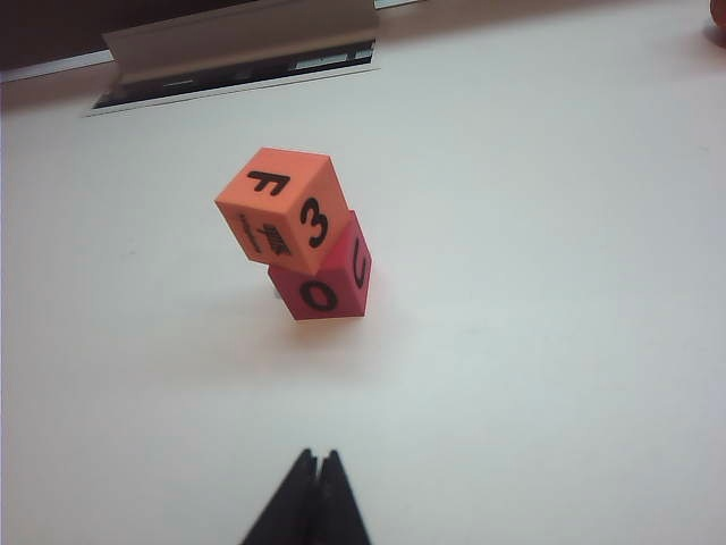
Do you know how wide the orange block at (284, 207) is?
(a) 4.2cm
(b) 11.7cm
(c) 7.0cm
(c)
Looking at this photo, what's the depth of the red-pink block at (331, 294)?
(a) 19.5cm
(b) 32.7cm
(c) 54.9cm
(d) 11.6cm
(b)
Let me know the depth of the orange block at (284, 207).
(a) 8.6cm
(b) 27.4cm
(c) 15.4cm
(b)
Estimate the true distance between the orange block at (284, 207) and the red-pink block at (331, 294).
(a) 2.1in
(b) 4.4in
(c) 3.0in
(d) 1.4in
(c)
